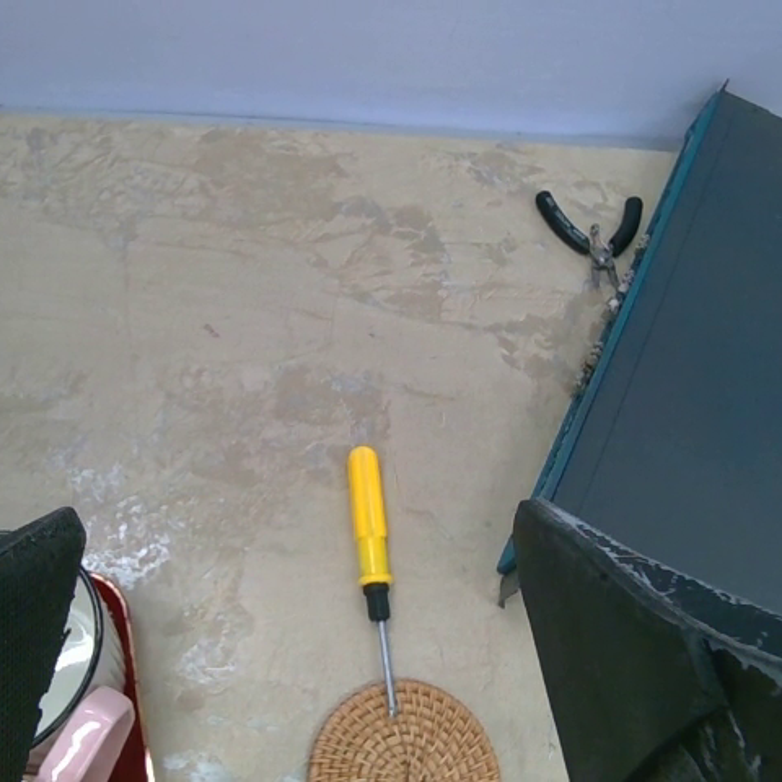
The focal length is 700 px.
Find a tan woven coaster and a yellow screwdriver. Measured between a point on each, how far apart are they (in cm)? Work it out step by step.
Tan woven coaster: pixel (427, 745), depth: about 35.2 cm
Yellow screwdriver: pixel (365, 473), depth: about 40.5 cm
Offset across the image: about 13.5 cm
Depth offset = 40.5 - 35.2 = 5.3 cm
Total distance = sqrt(offset across the image^2 + depth offset^2) = sqrt(13.5^2 + 5.3^2) = 14.5 cm
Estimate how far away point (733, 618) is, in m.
0.084
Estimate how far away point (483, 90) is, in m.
0.559
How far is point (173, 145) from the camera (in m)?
0.523
